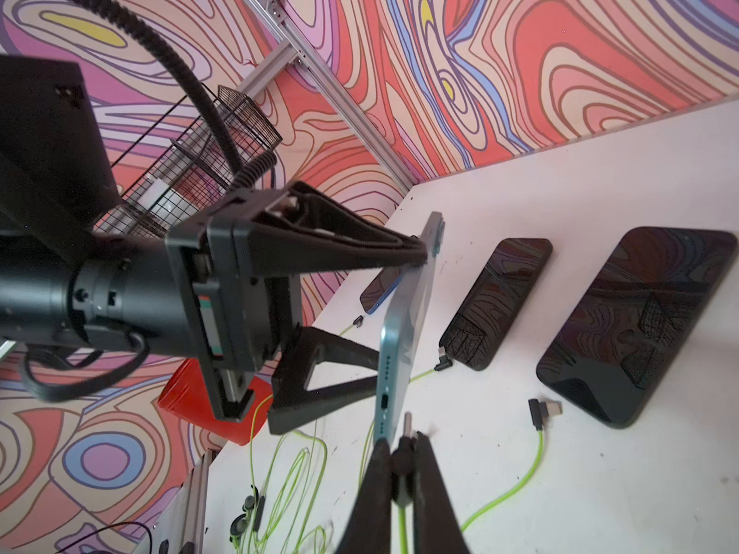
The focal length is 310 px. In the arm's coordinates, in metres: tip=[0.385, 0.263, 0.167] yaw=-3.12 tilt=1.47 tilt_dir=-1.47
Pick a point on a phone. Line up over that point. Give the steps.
Phone: pixel (616, 345)
Going straight down, the gripper lands at: (407, 453)
Offset right in the picture ≈ 0.076 m
Offset up in the picture ≈ 0.110 m
Picture right, in the arm's axes = (cos(yaw), sin(yaw)) = (cos(-3.12), sin(-3.12)) = (-1.000, -0.022)
Picture up, in the arm's axes = (-sin(yaw), cos(yaw)) = (0.022, -1.000)
Move = offset right · picture right + offset up · picture up = 0.076 · (-1.000, -0.022) + 0.110 · (0.022, -1.000) = (-0.074, -0.112) m
Goal = tip + move = (0.385, 0.263) + (-0.074, -0.112) = (0.311, 0.151) m
Distance to move = √((-0.074)² + (-0.112)²) = 0.134 m
Lined up already (within 0.02 m)? 0.134 ≥ 0.02, so no
